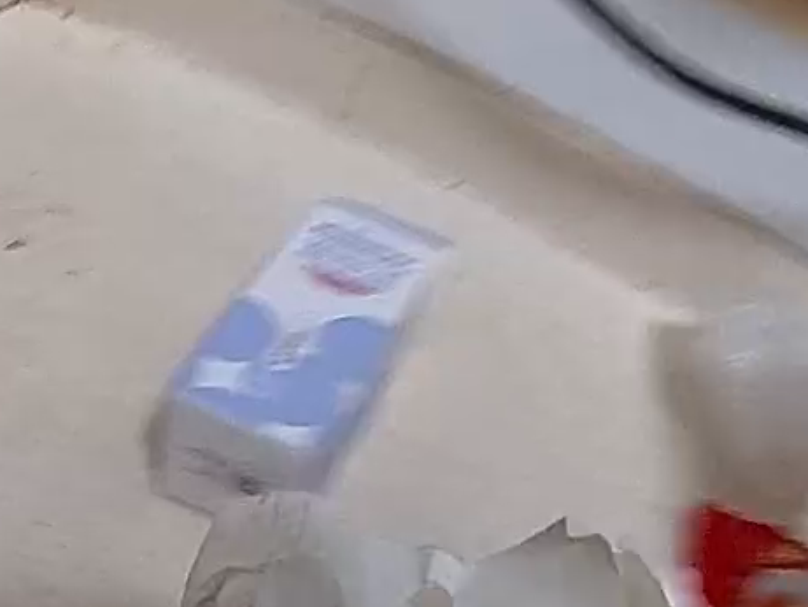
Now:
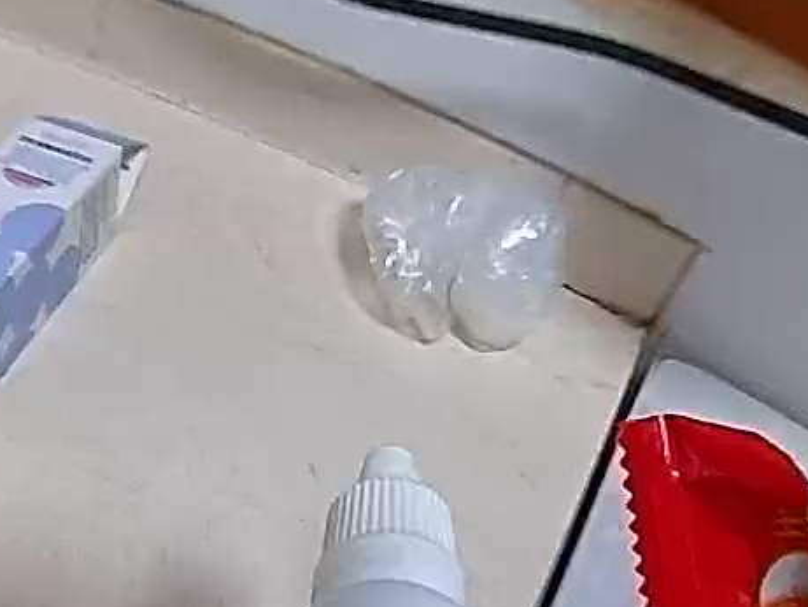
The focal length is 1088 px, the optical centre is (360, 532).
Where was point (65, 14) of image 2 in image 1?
[315, 68]
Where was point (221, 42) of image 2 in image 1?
[510, 123]
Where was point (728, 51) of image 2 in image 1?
out of view
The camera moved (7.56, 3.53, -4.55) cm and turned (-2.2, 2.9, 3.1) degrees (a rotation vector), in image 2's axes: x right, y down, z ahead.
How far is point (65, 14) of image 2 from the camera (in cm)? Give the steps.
Same point in image 1: (315, 68)
Lens distortion: too large to triangulate
Estimated depth ≈ 38.6 cm
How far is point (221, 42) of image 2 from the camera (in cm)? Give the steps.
Same point in image 1: (510, 123)
Lens distortion: too large to triangulate
Estimated depth ≈ 37.2 cm
